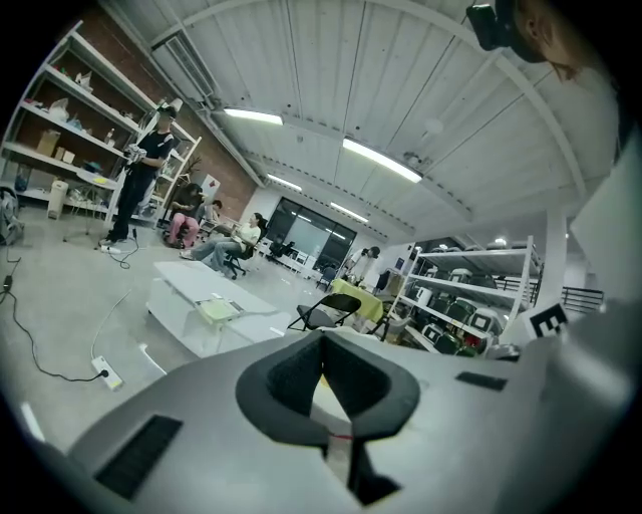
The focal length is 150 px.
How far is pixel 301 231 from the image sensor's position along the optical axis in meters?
5.12

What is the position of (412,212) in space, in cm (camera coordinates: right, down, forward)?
(224.7, -104.5, 327.4)

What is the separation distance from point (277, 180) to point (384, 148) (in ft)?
12.08

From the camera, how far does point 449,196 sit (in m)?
2.06

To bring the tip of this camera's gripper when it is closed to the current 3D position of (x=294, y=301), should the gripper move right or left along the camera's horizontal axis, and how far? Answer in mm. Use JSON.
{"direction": "left", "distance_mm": 510}

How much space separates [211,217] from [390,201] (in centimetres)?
438.7

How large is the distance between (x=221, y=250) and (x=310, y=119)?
8.622 ft

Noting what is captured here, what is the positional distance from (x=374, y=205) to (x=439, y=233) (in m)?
1.86

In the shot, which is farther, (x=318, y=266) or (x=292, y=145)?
(x=318, y=266)

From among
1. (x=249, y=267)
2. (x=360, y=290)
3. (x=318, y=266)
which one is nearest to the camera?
(x=360, y=290)

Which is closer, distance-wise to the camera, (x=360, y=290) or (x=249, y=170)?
(x=360, y=290)

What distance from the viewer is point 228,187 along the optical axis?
14.149 feet

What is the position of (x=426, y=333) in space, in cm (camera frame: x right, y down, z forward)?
(147.2, 108.3, 170.1)

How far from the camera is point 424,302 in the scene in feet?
6.52

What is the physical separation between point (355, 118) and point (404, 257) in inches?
197.21

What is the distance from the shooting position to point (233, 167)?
4085 millimetres

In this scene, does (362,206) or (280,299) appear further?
(362,206)

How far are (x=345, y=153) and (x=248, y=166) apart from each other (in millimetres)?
3422

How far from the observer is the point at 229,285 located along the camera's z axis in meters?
1.15

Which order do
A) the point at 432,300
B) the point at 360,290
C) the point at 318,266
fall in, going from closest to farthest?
the point at 432,300 → the point at 360,290 → the point at 318,266

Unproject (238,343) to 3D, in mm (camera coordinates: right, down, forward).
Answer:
(-460, 499, 723)

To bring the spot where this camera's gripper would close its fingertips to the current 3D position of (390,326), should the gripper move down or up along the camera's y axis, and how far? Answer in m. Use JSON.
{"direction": "down", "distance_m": 0.869}

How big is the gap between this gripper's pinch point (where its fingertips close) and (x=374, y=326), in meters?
2.27

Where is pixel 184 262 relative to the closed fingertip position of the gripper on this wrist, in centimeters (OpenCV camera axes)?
(-115.5, 0.7, 91.8)

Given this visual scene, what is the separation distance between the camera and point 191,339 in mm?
767

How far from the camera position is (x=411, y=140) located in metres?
1.58

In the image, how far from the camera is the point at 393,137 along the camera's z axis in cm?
169.6
